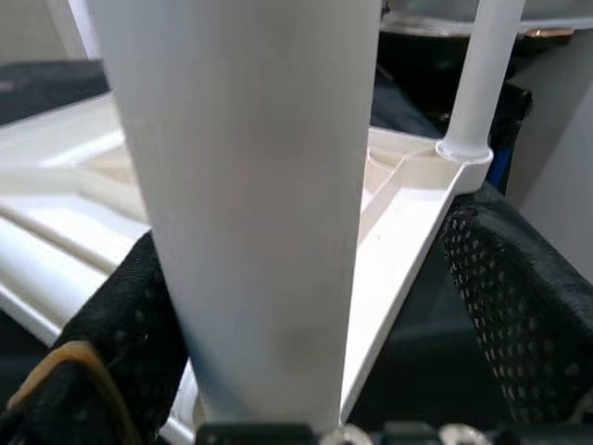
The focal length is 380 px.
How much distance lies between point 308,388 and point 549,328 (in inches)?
1.71

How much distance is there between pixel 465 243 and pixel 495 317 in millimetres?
18

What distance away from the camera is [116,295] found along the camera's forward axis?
6.2cm

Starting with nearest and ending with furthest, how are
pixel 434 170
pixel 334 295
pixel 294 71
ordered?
pixel 294 71 → pixel 334 295 → pixel 434 170

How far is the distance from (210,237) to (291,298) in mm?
16

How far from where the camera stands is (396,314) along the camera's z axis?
0.238m

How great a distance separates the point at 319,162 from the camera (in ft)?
0.171

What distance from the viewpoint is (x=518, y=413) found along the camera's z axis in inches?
2.62

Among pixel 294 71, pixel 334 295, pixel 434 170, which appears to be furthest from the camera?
pixel 434 170

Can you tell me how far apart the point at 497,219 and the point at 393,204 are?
0.252 m

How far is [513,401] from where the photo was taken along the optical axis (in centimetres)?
6.7

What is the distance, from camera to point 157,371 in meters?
0.065

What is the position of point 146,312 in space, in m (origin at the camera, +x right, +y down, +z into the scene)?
(-0.025, 0.016, 0.063)

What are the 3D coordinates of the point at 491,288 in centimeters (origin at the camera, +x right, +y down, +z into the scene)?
(4.0, 1.4, 7.6)

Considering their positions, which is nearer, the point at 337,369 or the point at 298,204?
the point at 298,204

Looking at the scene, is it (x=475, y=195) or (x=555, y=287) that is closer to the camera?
(x=555, y=287)

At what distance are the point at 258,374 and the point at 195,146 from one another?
0.137ft

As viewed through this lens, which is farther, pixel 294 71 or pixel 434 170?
pixel 434 170

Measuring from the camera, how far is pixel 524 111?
0.654 meters

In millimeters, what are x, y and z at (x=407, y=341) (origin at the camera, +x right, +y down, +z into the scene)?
(70, 78, 237)

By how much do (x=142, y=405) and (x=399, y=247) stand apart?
0.233 metres

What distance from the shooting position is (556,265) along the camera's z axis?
66 mm

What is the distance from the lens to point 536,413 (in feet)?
0.208
